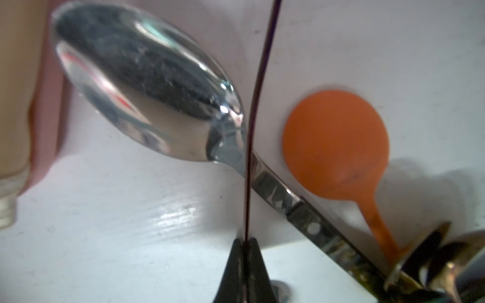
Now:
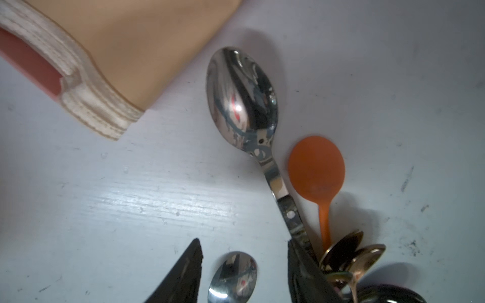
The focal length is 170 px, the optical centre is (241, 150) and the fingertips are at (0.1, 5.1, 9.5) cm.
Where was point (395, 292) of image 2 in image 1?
out of view
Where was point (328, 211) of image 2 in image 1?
[376, 204]
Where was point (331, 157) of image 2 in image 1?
[355, 117]
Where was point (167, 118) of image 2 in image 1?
[93, 157]
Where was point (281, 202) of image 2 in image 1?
[293, 216]
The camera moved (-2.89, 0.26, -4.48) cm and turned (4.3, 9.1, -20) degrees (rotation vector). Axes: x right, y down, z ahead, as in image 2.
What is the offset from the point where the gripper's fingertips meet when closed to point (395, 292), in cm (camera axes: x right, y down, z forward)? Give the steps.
Match in image 1: out of view, so can't triangulate
Estimated depth ≈ 14.5 cm
Right of the camera ≈ 13.2 cm
Down from the camera ≈ 11.3 cm
From the fingertips = (right, down, depth) − fingertips = (13.2, 11.3, 14.5) − (0.1, 5.1, 9.5) = (13.1, 6.2, 5.0) cm
Would the fingertips close on that exact spot? no
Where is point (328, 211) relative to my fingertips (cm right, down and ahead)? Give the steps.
Match in image 1: (376, 204)
Lens distortion: small
Corrected for the turn = (376, 204) rotated by (-4.3, -9.1, 20) degrees = (315, 249)
Shift in y = 249 − 211 = 38 px
Pixels from centre = 249 − 150 = 99 px
Depth = (focal length × move down − pixels from centre × move ahead) / shift = (170 × 0.26 − 99 × (-4.48)) / 38 = (44.2 − (-443.52)) / 38 = 487.72 / 38 = 12.8 cm
Right of the camera ≈ 6.6 cm
Down from the camera ≈ 4.3 cm
From the fingertips = (right, down, depth) − fingertips = (6.6, 4.3, 12.8) − (0.1, 5.1, 9.5) = (6.5, -0.8, 3.3) cm
Would the fingertips close on that exact spot? no
